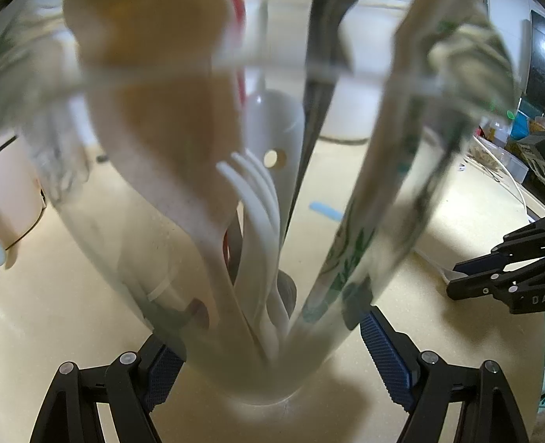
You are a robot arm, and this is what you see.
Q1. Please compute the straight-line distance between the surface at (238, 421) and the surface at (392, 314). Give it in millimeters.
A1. 133 mm

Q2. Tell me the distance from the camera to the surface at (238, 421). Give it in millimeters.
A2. 101 mm

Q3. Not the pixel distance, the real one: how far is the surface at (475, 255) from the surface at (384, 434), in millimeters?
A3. 231 mm

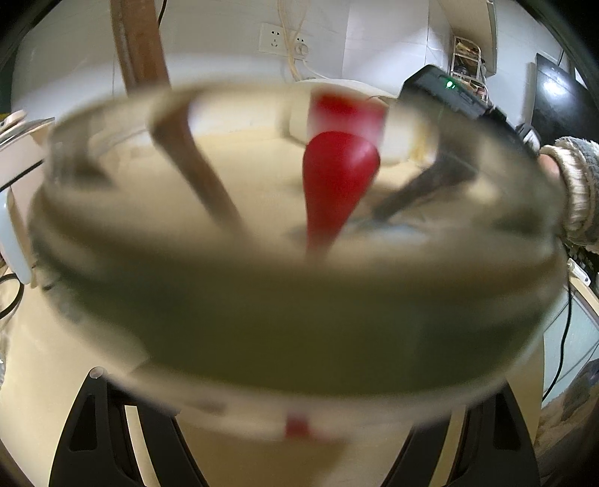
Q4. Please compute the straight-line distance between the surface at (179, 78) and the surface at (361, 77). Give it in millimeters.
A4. 562 mm

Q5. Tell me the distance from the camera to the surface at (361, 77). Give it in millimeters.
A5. 580 mm

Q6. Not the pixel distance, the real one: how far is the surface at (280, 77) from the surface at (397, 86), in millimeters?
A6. 351 mm

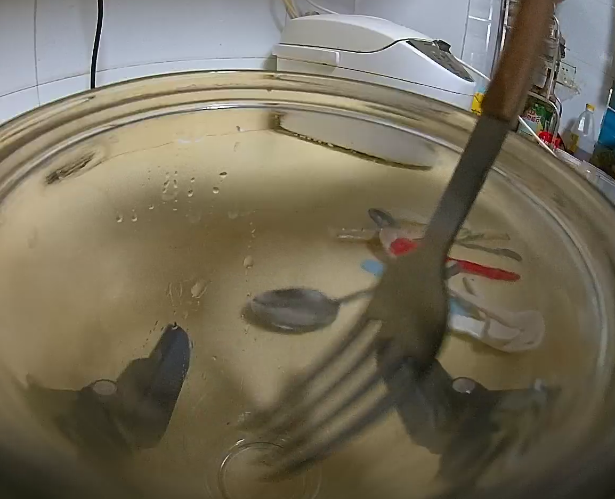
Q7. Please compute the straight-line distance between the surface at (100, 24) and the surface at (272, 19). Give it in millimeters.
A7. 335 mm

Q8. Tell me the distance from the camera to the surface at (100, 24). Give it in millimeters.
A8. 277 mm

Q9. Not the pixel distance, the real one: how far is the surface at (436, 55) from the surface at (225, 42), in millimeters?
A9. 341 mm

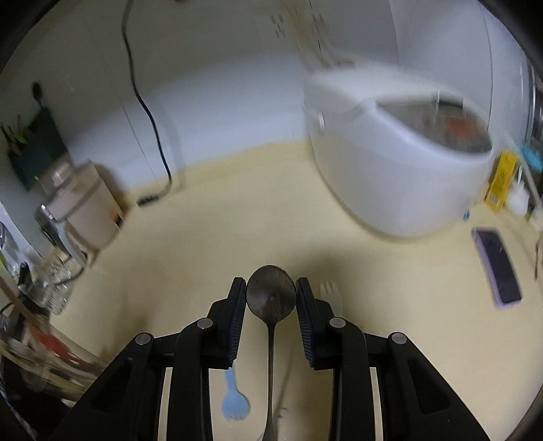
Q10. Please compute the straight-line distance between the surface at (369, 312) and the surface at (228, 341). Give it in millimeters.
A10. 196 mm

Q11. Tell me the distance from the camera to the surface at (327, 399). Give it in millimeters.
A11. 154 mm

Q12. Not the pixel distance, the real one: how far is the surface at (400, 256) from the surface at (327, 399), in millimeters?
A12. 206 mm

